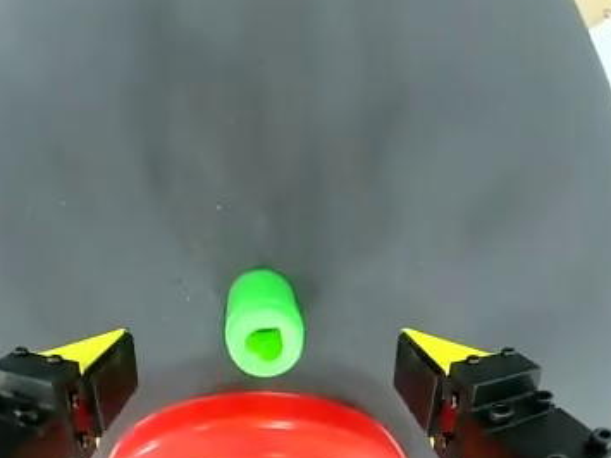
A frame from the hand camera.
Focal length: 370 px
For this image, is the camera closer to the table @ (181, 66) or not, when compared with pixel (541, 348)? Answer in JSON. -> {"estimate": true}
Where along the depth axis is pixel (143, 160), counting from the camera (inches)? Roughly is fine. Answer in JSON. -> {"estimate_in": 6}
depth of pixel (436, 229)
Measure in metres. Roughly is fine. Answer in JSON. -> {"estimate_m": 0.16}
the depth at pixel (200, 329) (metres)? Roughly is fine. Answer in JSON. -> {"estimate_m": 0.15}
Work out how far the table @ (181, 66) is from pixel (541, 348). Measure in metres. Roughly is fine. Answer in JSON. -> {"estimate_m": 0.24}
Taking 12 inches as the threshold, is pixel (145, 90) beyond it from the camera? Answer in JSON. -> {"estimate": false}
